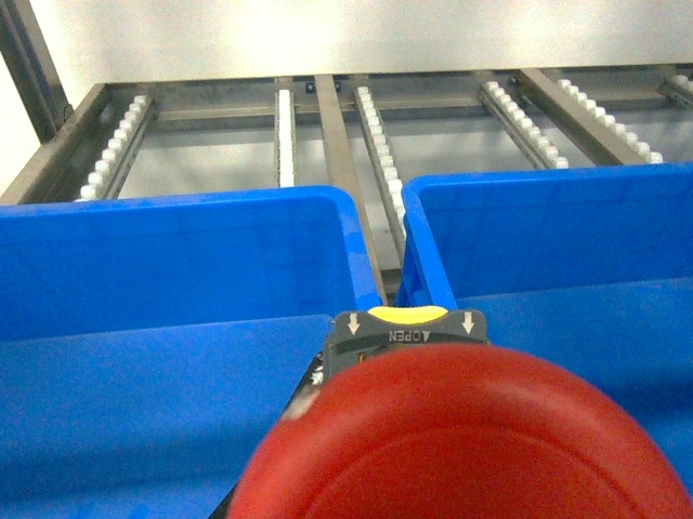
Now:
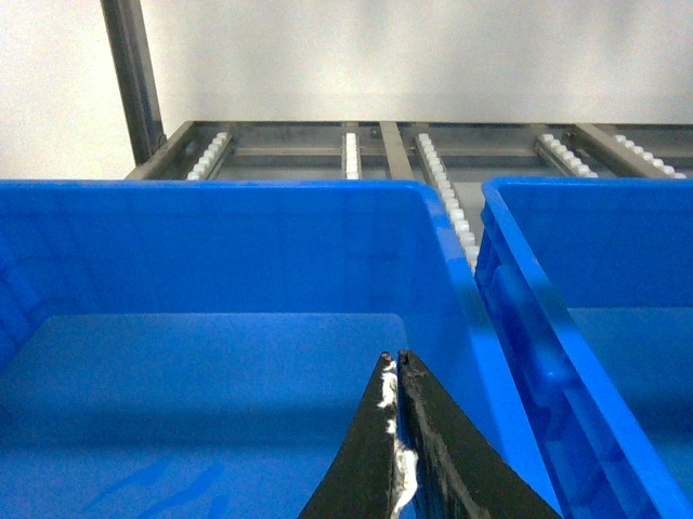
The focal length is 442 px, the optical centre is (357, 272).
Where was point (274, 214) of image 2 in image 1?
[179, 232]
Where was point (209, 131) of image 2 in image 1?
[125, 94]
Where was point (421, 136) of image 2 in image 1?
[360, 90]
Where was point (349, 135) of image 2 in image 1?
[282, 93]
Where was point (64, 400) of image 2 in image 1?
out of view
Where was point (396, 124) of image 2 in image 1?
[333, 78]
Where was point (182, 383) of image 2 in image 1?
[102, 415]
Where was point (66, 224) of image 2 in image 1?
out of view
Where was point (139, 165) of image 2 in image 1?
[44, 144]
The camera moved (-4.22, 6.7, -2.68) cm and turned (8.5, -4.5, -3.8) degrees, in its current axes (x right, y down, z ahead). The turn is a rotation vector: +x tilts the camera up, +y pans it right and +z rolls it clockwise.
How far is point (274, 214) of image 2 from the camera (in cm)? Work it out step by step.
Match in image 1: (179, 232)
Lens distortion: small
With the camera's turn undone = (179, 232) rotated by (-8.5, 4.5, 3.8) degrees = (220, 288)
Shift in y = 288 - 214 = 74 px
Pixels from centre = 288 - 272 = 16 px
Depth = (focal length * move down - pixels from centre * move ahead) / shift = (442 * 6.7 - 16 * (-2.68)) / 74 = (2961.4 - (-42.88)) / 74 = 3004.28 / 74 = 40.6 cm
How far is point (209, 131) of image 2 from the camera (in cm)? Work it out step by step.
Match in image 1: (125, 94)
Lens distortion: small
With the camera's turn undone = (125, 94) rotated by (-8.5, 4.5, 3.8) degrees = (186, 159)
Shift in y = 159 - 131 = 28 px
Pixels from centre = 159 - 272 = -113 px
Depth = (focal length * move down - pixels from centre * move ahead) / shift = (442 * 6.7 - (-113) * (-2.68)) / 28 = (2961.4 - 302.84) / 28 = 2658.56 / 28 = 94.9 cm
